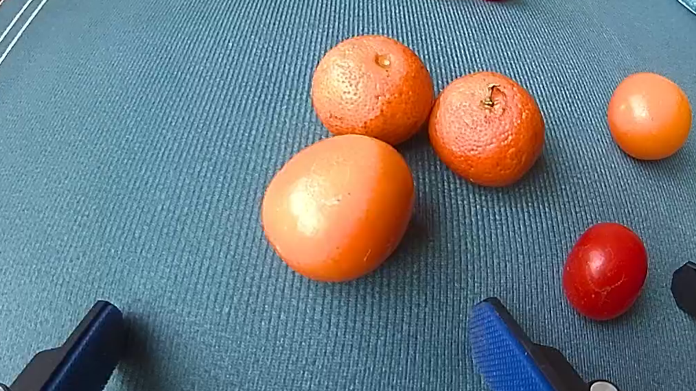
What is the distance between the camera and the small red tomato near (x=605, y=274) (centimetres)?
~9.3 centimetres.

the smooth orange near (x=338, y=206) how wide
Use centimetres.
~3.9 centimetres.

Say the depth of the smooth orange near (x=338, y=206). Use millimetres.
~96 millimetres.

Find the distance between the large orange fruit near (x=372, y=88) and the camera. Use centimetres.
~12.2 centimetres.

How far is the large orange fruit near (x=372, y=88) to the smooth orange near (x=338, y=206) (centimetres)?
~4.4 centimetres.

